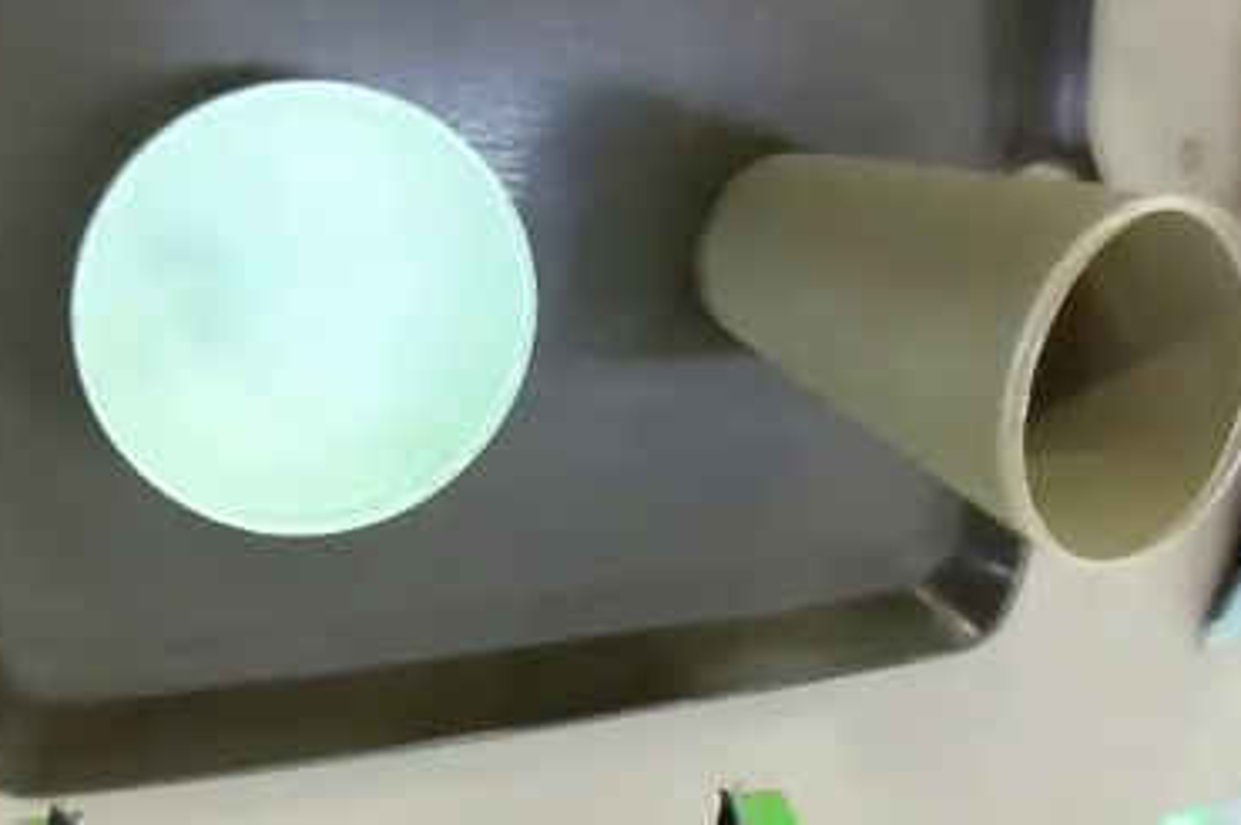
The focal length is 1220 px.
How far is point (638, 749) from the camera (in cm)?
44.9
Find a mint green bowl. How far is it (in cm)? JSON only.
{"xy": [306, 273], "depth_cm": 32.2}
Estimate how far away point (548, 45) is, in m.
0.34
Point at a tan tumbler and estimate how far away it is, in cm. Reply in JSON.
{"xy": [934, 293], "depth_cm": 25.9}
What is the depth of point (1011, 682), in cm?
50.7
